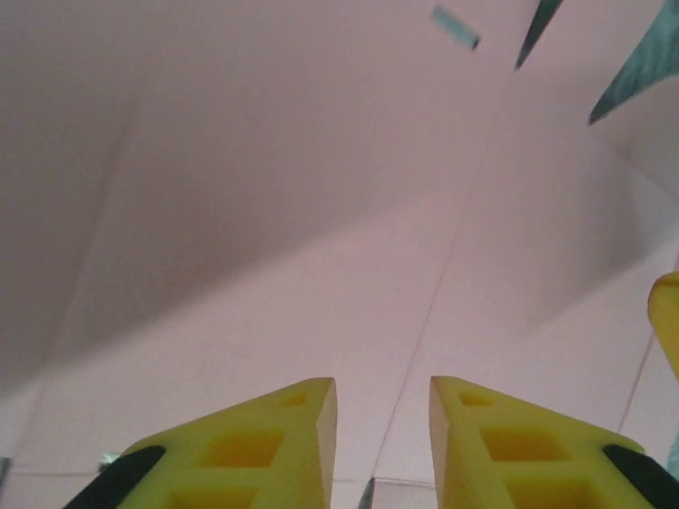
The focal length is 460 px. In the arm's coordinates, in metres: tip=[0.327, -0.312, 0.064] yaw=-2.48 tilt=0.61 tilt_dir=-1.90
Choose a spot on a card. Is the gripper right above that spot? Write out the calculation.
Card: pixel (347, 186)
Where the gripper would land: (301, 334)
Error right in the image ≈ 0.015 m
Error up in the image ≈ 0.043 m
Image right, in the arm's axes = (cos(yaw), sin(yaw)) = (cos(-2.48), sin(-2.48)) = (-0.789, -0.614)
Image up, in the arm's axes = (-sin(yaw), cos(yaw)) = (0.614, -0.789)
Move = error right × image right + error up × image up = 0.015 × (-0.789, -0.614) + 0.043 × (0.614, -0.789) = (0.015, -0.043) m
Goal = tip + move = (0.327, -0.312) + (0.015, -0.043) = (0.342, -0.355) m
Distance to move = √(0.015² + (-0.043)²) = 0.046 m
Lined up (within 0.02 m)? 0.046 ≥ 0.02, so no
